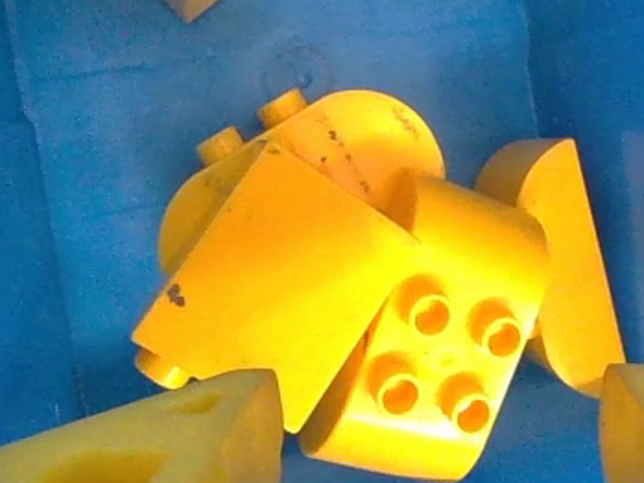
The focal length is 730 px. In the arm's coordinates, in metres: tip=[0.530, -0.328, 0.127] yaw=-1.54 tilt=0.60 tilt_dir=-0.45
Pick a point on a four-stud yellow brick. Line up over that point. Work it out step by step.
Four-stud yellow brick: at (438, 356)
Spot straight below the gripper: (367, 340)
Offset right in the picture ≈ 0.015 m
Offset up in the picture ≈ -0.004 m
Picture right, in the arm's axes = (cos(yaw), sin(yaw)) = (cos(-1.54), sin(-1.54)) = (0.031, -1.000)
Picture up, in the arm's axes = (-sin(yaw), cos(yaw)) = (1.000, 0.031)
Move = offset right · picture right + offset up · picture up = 0.015 · (0.031, -1.000) + (-0.004) · (1.000, 0.031) = (-0.004, -0.015) m
New position = tip + move = (0.530, -0.328) + (-0.004, -0.015) = (0.526, -0.343) m
Length of the move = √((-0.004)² + (-0.015)²) = 0.016 m
Lined up to begin with (within 0.02 m)? 0.016 < 0.02, so yes
